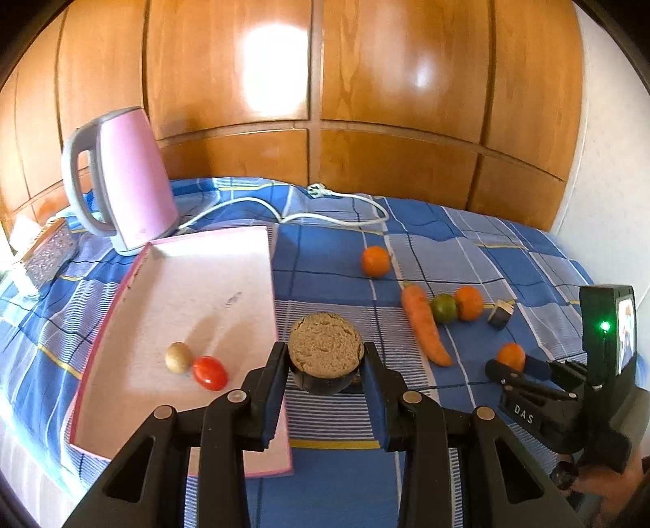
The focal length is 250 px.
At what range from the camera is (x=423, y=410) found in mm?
68

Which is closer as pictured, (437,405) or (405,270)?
(437,405)

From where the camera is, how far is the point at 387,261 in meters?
0.298

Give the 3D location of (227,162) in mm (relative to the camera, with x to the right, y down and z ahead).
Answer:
(-205, -258, 462)

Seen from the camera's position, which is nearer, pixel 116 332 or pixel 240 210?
pixel 116 332

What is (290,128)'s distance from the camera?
42.9cm

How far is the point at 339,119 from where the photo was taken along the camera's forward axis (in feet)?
1.355

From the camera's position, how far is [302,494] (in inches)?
4.82

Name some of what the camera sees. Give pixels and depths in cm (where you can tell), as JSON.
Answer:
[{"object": "red tomato", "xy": [210, 373], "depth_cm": 16.8}, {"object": "patterned box", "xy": [48, 252]}, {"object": "pink kettle", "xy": [125, 178], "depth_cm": 26.0}, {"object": "small brown fruit", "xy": [178, 356], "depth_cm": 17.7}]

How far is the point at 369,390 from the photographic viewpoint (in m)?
0.091

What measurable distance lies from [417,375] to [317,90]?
49.2 cm

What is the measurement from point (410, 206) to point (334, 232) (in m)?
0.205

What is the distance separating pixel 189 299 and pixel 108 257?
0.833 ft

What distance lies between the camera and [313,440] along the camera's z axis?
0.155m

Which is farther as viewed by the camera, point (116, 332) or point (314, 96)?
point (314, 96)

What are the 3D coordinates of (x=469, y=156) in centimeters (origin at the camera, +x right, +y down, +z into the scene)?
(33.2, -28.8, 44.2)

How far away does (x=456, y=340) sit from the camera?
0.232 meters

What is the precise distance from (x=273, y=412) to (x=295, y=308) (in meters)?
0.185
